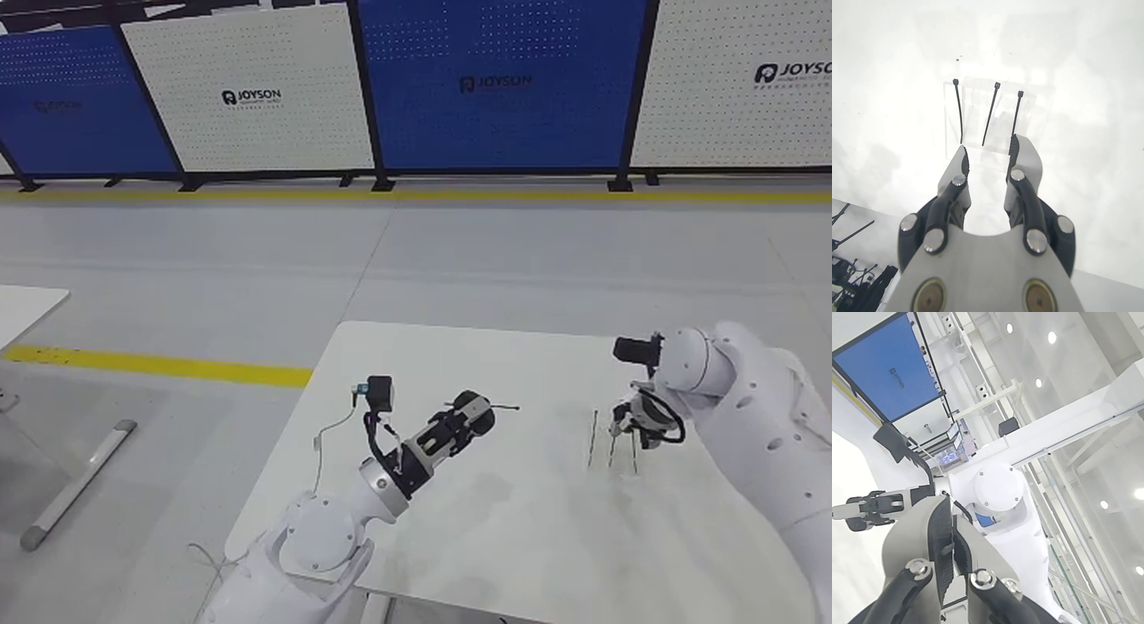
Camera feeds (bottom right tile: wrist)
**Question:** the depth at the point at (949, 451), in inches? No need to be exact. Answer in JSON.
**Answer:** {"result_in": 129}

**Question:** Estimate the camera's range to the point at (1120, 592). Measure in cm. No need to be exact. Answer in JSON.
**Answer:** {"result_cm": 414}

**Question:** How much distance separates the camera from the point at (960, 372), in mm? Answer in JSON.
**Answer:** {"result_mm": 4372}

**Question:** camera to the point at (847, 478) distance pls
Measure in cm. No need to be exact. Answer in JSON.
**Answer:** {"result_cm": 55}

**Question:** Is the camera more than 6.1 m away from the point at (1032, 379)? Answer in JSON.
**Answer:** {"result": false}

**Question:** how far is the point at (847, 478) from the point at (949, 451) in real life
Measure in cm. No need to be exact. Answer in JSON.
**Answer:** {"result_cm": 274}

